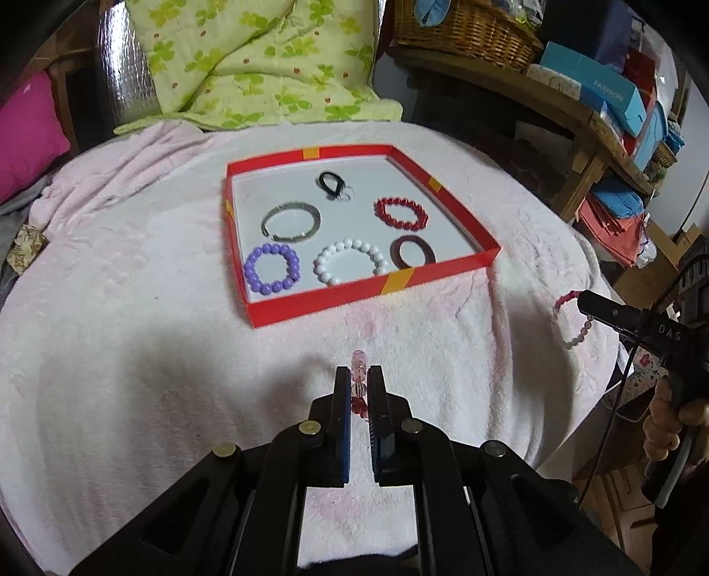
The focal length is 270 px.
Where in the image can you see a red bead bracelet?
(400, 214)

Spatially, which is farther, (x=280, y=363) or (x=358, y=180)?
(x=358, y=180)

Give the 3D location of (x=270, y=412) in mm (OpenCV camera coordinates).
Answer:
(-58, 76, 174)

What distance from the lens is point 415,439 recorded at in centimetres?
6.7

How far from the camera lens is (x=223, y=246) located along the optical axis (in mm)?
264

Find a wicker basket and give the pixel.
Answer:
(461, 27)

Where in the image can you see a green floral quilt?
(265,66)

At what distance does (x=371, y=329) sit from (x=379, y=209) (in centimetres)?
15.6

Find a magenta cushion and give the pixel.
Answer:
[27,132]

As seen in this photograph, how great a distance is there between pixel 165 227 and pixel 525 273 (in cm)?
45.9

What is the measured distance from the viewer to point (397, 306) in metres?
0.235

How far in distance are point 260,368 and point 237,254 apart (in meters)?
0.106

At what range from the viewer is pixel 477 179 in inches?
17.42

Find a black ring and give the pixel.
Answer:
(329, 184)

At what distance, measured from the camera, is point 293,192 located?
0.317 meters

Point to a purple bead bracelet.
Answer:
(270, 274)

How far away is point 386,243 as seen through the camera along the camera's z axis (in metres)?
0.278

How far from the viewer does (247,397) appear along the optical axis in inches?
6.98

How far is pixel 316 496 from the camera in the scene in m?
0.145

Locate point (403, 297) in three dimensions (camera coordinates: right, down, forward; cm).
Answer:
(4.4, -0.6, 24.1)

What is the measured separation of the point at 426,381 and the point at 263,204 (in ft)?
0.859

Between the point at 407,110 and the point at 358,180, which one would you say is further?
the point at 407,110
